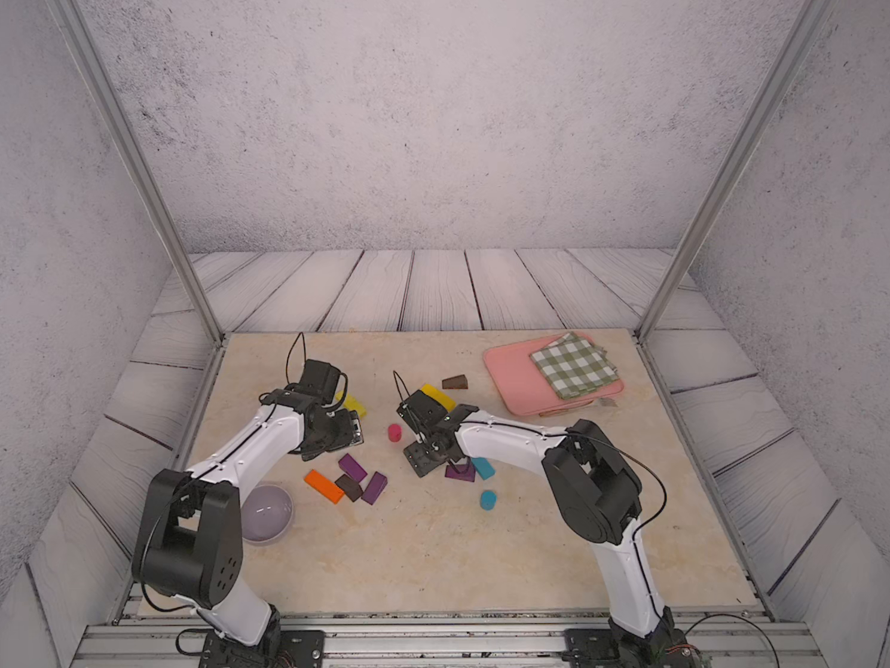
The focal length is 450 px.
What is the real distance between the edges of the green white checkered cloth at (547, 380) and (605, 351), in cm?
18.1
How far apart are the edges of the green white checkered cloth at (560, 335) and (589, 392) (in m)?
0.18
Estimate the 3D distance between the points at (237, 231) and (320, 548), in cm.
71.7
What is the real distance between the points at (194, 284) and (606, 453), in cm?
100.4
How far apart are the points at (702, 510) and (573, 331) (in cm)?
53.7
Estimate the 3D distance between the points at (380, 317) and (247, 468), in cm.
76.7
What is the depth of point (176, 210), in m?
0.99
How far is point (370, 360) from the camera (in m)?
1.18
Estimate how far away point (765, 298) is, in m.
0.85
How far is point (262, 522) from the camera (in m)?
0.90
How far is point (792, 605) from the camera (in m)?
0.80
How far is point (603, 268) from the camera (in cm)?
112.4
